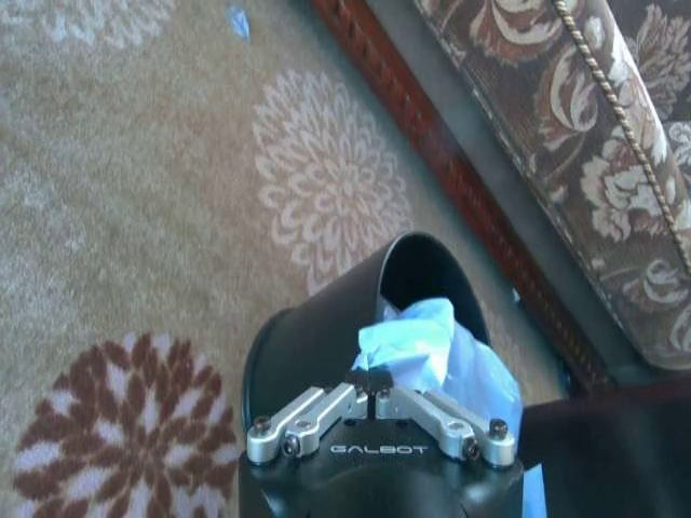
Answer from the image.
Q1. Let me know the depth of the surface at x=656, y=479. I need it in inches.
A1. Maybe 21.0 in.

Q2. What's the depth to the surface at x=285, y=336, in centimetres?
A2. About 45.4 cm from the camera.

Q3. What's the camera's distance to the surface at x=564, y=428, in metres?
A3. I'd estimate 0.655 m.

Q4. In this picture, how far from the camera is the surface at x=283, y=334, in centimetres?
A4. I'd estimate 45.9 cm.

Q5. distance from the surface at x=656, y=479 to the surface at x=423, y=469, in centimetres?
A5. 63.4 cm or so.

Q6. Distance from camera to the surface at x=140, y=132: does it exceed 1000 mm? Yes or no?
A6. No

